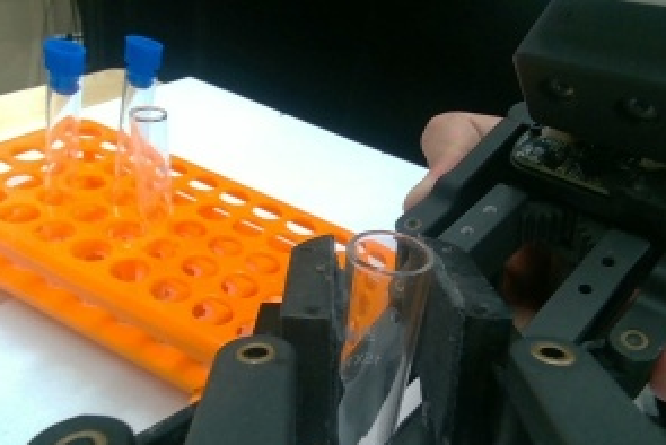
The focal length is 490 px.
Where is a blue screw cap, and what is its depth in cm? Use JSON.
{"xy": [145, 50], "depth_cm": 22.4}
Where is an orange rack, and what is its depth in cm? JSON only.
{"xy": [159, 288], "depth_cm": 22.2}
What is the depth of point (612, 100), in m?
0.11
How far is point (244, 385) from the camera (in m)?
0.07
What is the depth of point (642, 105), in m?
0.11
